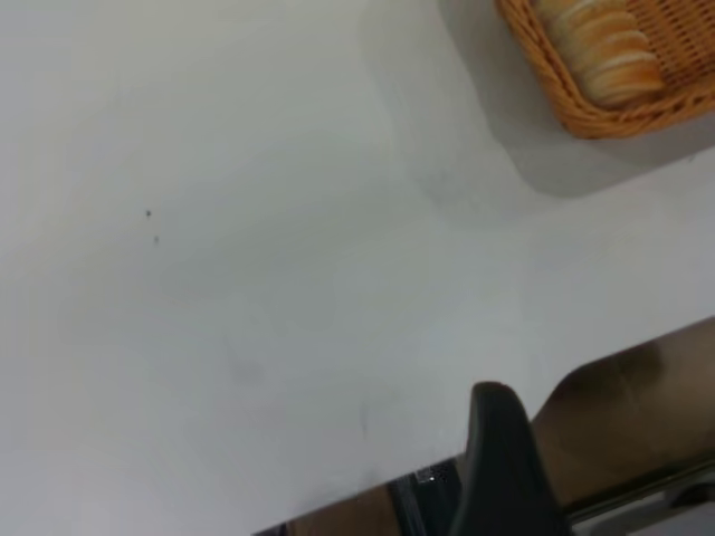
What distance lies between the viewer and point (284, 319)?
1.450 ft

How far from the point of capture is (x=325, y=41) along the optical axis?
502 millimetres

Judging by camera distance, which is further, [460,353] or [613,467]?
[613,467]

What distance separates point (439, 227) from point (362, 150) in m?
0.078

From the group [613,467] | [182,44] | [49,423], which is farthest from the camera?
[613,467]

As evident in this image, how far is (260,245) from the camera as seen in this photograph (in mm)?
457

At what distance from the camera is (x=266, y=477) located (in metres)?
0.412

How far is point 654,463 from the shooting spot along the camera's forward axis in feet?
4.095

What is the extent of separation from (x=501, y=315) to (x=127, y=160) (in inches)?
10.79

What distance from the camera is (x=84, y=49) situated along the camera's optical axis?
500 millimetres

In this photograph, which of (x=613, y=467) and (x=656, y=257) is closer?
(x=656, y=257)

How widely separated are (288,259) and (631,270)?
225 mm

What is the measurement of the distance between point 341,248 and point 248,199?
73 mm

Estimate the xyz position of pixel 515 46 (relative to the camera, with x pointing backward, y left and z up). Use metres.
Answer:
(-0.500, -0.109, 0.167)

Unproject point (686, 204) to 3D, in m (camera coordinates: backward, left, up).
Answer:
(-0.463, -0.215, 0.047)

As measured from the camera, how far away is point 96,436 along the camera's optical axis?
42.2 centimetres

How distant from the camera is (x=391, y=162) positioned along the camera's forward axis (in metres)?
0.474

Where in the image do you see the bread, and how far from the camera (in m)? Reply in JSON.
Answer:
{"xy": [603, 50], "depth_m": 0.421}
